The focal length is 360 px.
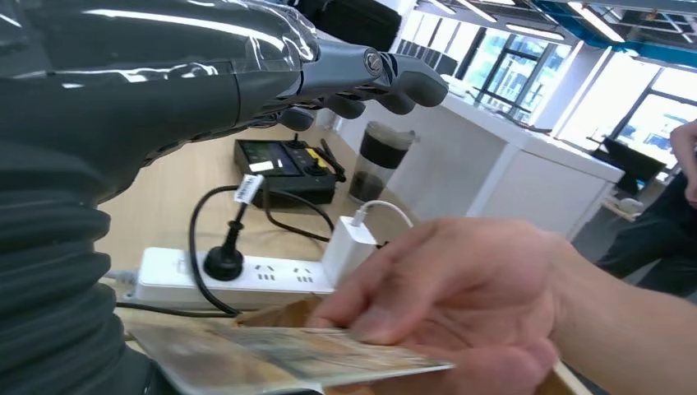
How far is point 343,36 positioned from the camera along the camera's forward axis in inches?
35.32

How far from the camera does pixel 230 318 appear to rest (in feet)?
1.06

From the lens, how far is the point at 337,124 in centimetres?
109.0

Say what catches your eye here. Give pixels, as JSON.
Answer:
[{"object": "ID card", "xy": [283, 358]}, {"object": "white power strip", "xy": [241, 282]}]
